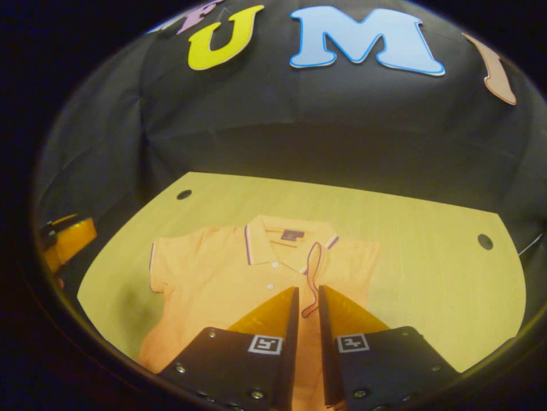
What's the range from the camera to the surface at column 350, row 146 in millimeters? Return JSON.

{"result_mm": 404}

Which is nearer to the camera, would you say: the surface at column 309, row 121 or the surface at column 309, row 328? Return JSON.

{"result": "surface at column 309, row 328"}

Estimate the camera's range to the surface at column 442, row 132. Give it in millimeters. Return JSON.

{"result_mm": 255}

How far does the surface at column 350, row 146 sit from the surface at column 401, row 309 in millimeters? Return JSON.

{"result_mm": 413}

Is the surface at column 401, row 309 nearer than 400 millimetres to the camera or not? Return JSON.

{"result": true}

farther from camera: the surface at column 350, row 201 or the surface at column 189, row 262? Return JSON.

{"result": "surface at column 350, row 201"}

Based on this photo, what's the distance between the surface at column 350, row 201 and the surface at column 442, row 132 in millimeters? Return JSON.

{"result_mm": 317}

